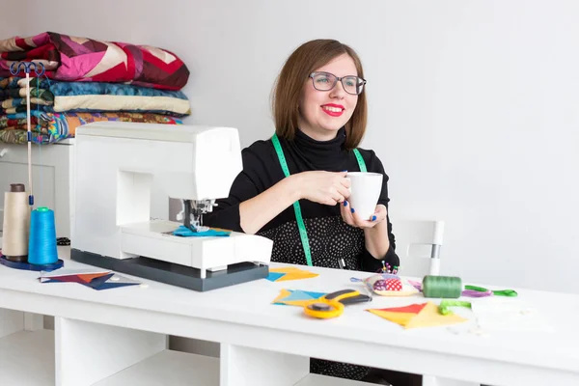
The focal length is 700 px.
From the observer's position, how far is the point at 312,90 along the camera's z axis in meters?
2.06

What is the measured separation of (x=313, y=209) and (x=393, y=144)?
69 cm

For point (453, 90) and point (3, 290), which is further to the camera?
point (453, 90)

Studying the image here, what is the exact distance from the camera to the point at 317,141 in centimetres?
215

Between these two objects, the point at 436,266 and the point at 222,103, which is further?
the point at 222,103

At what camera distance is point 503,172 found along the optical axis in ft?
8.30

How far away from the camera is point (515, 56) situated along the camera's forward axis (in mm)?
2475

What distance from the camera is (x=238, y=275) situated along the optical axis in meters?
1.45

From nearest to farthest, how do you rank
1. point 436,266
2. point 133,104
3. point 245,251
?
point 245,251
point 436,266
point 133,104

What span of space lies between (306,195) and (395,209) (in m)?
1.04

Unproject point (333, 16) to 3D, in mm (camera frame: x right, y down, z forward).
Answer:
(172, -690, 2738)

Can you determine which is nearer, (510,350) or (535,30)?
(510,350)

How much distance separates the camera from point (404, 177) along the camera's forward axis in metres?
2.69

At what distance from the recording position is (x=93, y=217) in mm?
1630

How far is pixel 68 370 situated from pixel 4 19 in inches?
95.2

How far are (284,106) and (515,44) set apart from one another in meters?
0.93

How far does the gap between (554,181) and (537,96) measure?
308 millimetres

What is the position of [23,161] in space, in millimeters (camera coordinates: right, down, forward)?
(-1052, -124, 2766)

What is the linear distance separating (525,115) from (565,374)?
1573mm

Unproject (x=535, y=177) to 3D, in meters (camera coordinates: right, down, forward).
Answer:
(0.87, -0.06, 2.49)

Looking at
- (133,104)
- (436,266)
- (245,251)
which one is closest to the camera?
(245,251)

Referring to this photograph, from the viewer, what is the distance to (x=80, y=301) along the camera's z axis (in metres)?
1.43

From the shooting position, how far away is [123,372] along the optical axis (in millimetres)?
1621
